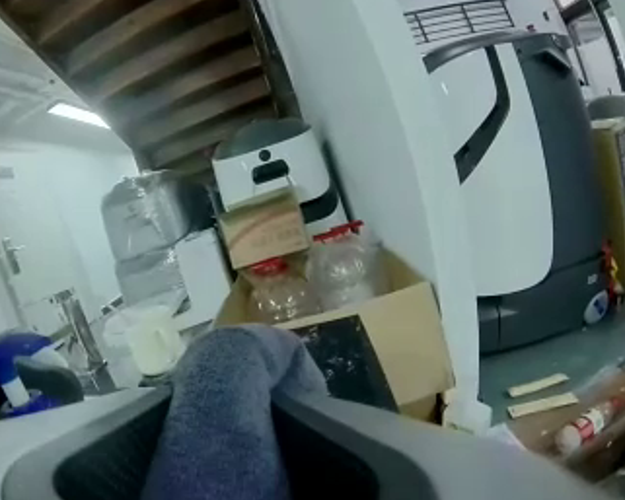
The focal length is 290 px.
**does the cloth at (x=217, y=452) exceed 2.7 centimetres in distance from the camera
Reply YES or NO.**
YES

**In this picture, how far from the camera is point (x=396, y=34)? I need it in cm.**
56.2 centimetres

**Order point (x=285, y=242) and point (x=219, y=6) by distance to the camera: which is closest?**
Point (x=285, y=242)

